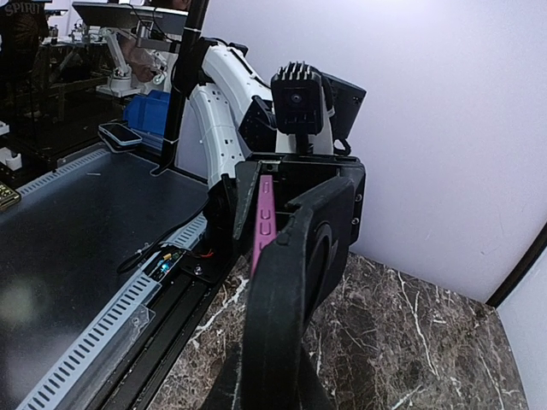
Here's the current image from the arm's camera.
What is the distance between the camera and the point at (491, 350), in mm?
about 471 mm

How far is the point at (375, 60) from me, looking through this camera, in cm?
about 52.0 cm

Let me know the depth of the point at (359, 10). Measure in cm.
about 48.0 cm

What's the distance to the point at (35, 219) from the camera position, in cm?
about 43.7 cm

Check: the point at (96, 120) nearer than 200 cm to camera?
no

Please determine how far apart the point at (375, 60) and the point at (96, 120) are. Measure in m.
about 3.111 m

